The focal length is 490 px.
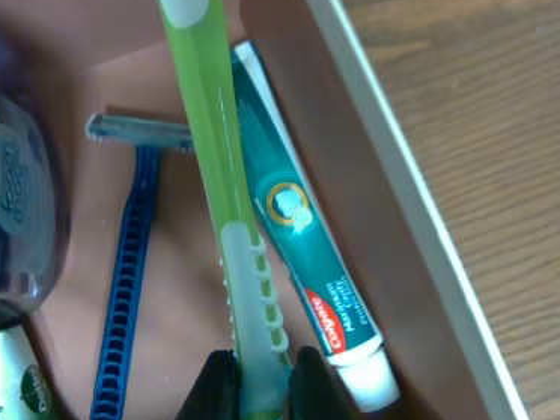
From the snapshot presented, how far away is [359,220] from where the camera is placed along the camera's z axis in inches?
6.15

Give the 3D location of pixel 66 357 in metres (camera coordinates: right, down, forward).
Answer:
(-0.080, 0.056, 0.180)

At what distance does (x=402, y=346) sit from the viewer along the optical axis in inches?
6.39

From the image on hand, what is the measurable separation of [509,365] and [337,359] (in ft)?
0.253

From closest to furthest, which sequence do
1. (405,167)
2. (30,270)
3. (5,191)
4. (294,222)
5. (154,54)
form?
(405,167) → (5,191) → (30,270) → (294,222) → (154,54)

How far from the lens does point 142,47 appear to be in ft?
0.648

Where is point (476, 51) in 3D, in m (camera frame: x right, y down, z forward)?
(0.084, -0.068, 0.215)

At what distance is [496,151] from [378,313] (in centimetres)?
8.9

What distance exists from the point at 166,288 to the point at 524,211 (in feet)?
0.489

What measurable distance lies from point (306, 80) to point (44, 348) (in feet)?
0.449

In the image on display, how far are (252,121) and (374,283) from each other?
0.074 metres

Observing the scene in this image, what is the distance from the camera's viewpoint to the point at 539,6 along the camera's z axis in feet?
0.724

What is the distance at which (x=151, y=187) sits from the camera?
189 mm

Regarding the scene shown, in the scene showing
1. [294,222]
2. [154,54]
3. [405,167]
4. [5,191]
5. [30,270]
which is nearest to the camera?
[405,167]

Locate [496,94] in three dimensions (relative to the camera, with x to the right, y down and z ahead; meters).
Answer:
(0.092, -0.050, 0.213)

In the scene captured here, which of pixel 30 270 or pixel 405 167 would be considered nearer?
pixel 405 167

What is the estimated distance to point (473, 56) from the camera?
0.214m

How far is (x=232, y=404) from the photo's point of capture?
7.6 centimetres

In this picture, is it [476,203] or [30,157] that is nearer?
[30,157]

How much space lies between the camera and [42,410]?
16.2 centimetres

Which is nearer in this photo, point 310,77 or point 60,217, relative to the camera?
point 310,77

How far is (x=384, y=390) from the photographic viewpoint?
0.171 metres

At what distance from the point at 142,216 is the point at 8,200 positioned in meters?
0.058
